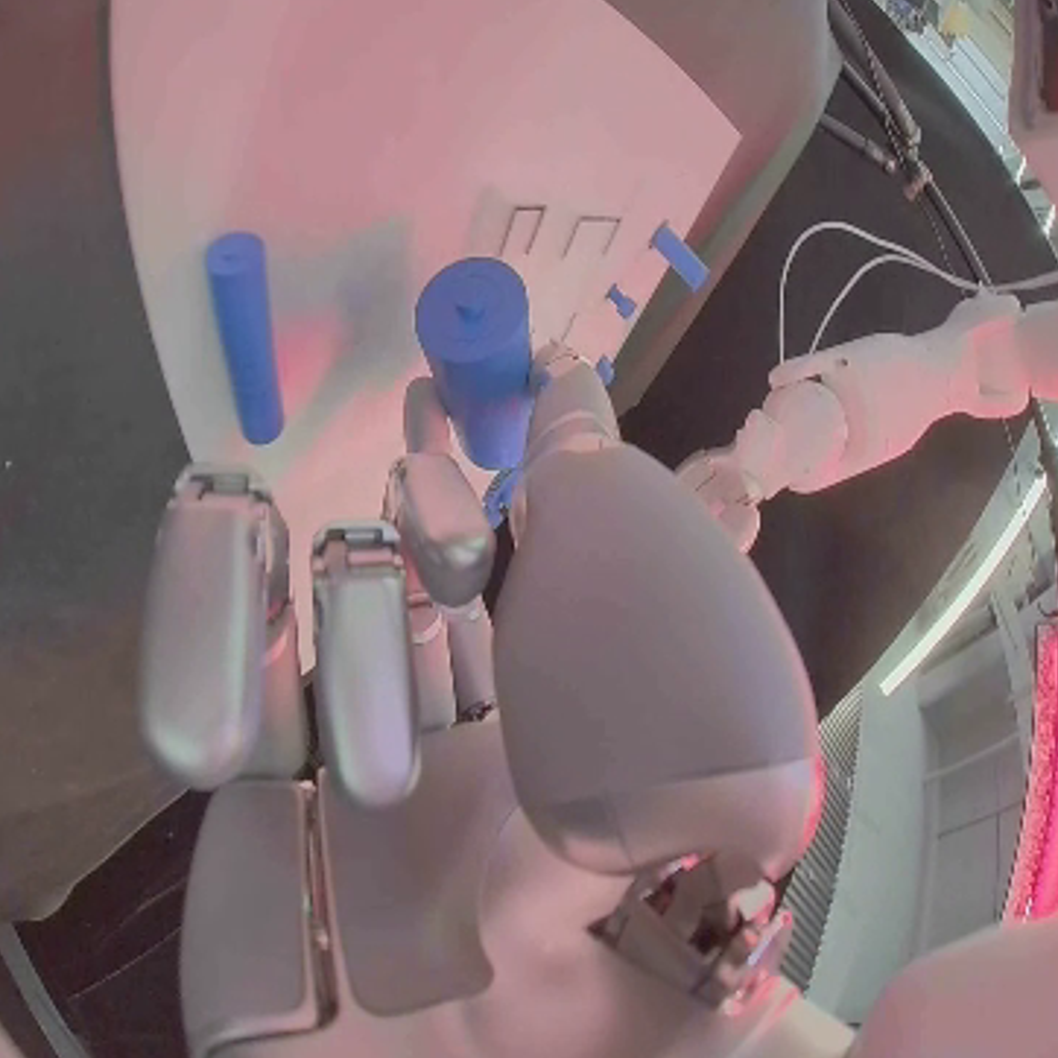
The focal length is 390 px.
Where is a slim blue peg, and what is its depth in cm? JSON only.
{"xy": [241, 331], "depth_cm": 7.5}
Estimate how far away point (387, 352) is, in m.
0.145
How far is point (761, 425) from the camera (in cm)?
32.7
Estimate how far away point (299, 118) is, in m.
0.066
